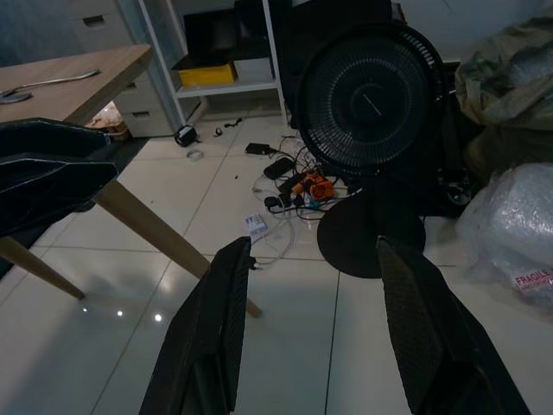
What's the z-distance of the spot at pixel (437, 54) from the camera? I need it in centimetres.
Answer:
70.2
What's the z-distance of the spot at pixel (448, 353) from the camera? I need it in centimetres.
Answer:
6.6
What's the z-distance of the spot at pixel (222, 312) from the camera? I need it in centimetres.
Answer:
7.5
What's the z-distance of the spot at pixel (494, 288) from the camera? I need it in centimetres.
Answer:
84.9
